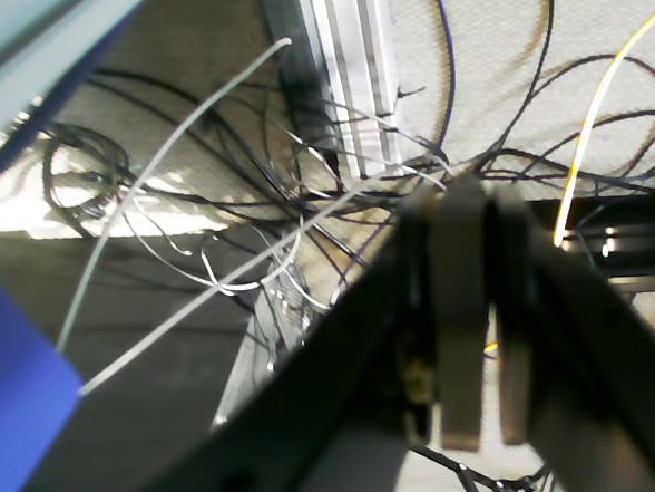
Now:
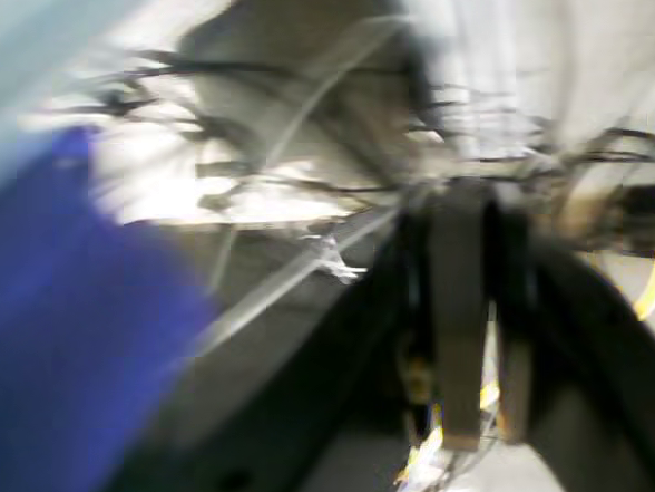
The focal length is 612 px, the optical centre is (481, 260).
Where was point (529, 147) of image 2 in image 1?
[409, 165]
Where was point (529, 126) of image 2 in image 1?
[409, 145]
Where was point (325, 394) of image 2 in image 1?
on the gripper
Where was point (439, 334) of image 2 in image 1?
on the gripper
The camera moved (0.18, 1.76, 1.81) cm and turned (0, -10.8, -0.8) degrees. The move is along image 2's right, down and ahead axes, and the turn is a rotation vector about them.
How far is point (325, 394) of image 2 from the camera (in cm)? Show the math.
Same point in image 1: it moves with the camera, so can't triangulate
Depth by eye: about 7.2 cm
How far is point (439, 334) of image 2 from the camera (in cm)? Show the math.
Same point in image 1: it moves with the camera, so can't triangulate
Depth by eye: about 9.7 cm
